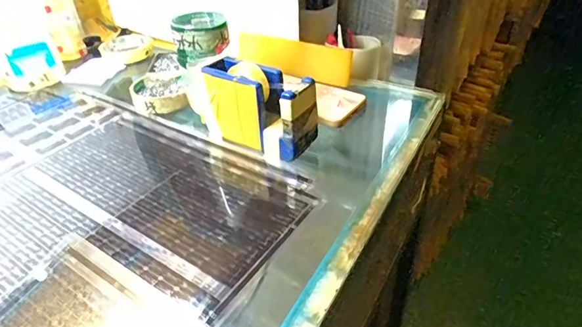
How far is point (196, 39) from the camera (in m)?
0.46
